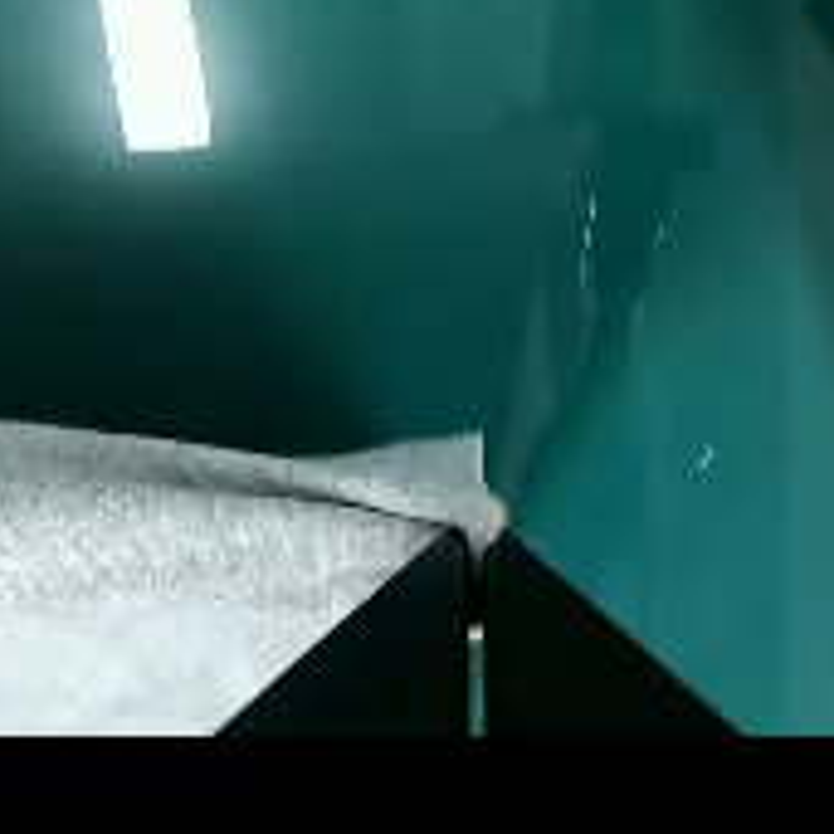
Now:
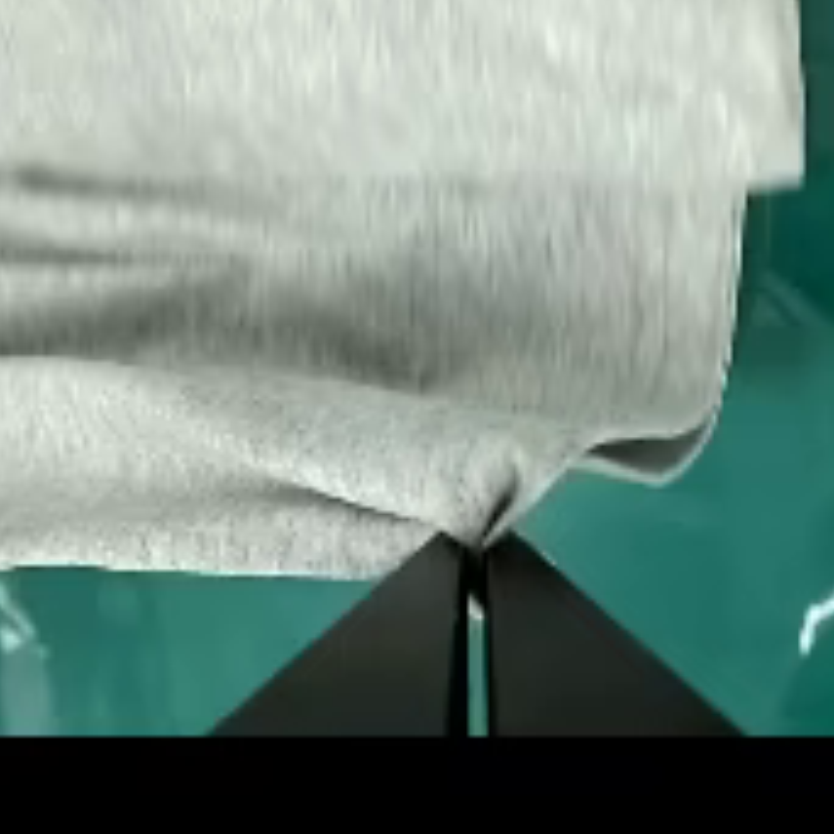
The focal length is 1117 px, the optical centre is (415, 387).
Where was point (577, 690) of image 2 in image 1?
on the gripper
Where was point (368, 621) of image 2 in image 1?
on the gripper
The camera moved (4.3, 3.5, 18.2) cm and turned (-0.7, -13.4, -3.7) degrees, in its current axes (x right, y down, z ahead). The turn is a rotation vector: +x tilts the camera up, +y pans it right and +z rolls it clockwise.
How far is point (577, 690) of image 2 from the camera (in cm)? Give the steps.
Same point in image 1: it moves with the camera, so can't triangulate
Depth by eye ~ 11.4 cm
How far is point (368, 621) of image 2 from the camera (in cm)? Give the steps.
Same point in image 1: it moves with the camera, so can't triangulate
Depth by eye ~ 13.0 cm
